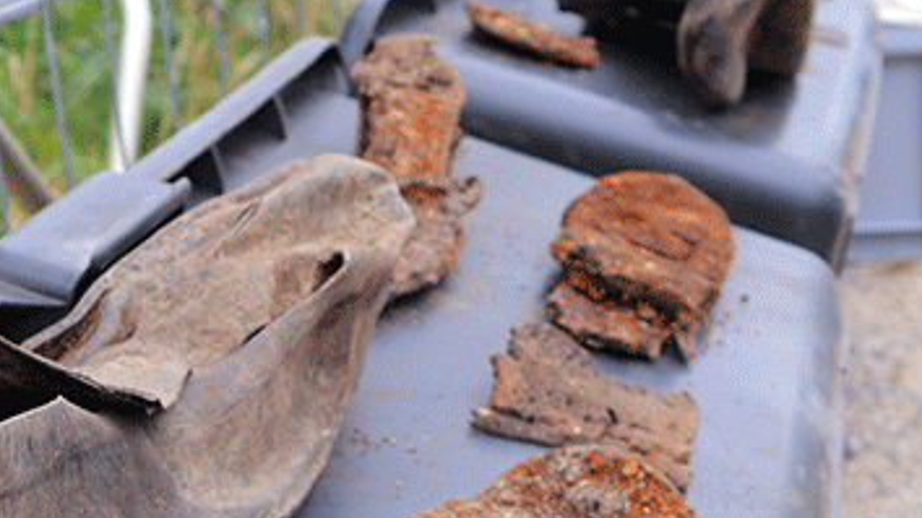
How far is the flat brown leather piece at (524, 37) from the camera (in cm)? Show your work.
Endpoints: (468, 15), (599, 59)
True size ≈ 19.1 cm
Size in pixels = √((599 - 468)² + (59 - 15)²) = 138 px
Focal length ≈ 1600 px
Depth = focal length × true size / size in pixels = 1600 × 19.1 / 138 = 221.4 cm
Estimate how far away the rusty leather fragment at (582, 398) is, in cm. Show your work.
Endpoints: (493, 367), (697, 428)
True size ≈ 19.3 cm
Size in pixels = √((697 - 493)² + (428 - 367)²) = 213 px
Depth = focal length × true size / size in pixels = 1600 × 19.3 / 213 = 145.0 cm
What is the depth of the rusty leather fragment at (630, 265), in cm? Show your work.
Endpoints: (640, 171), (642, 357)
True size ≈ 19.7 cm
Size in pixels = √((642 - 640)² + (357 - 171)²) = 186 px
Depth = focal length × true size / size in pixels = 1600 × 19.7 / 186 = 169.5 cm
